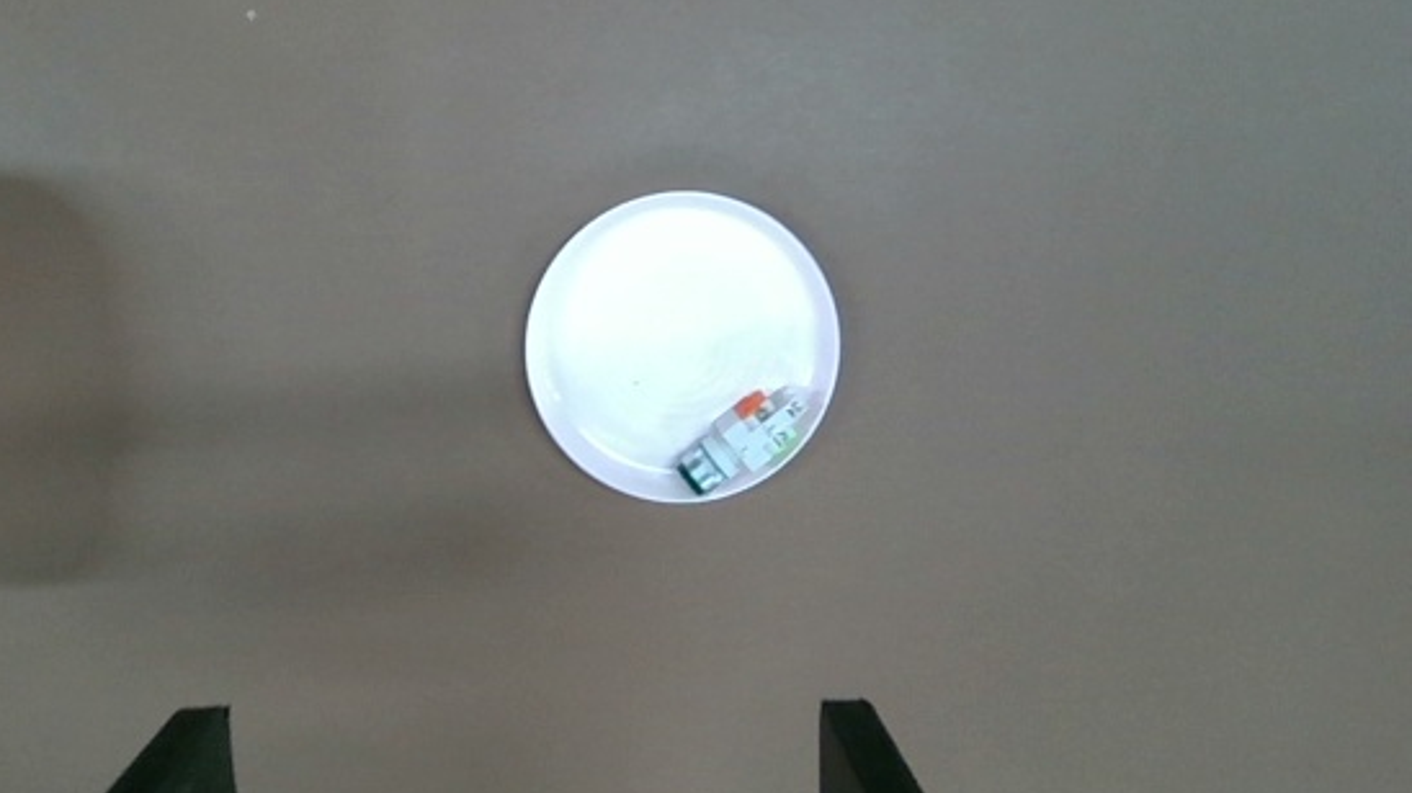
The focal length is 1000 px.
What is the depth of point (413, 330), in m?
0.602
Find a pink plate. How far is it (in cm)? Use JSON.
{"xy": [653, 320], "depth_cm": 59.8}
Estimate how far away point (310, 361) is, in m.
0.605
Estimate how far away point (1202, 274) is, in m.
0.593
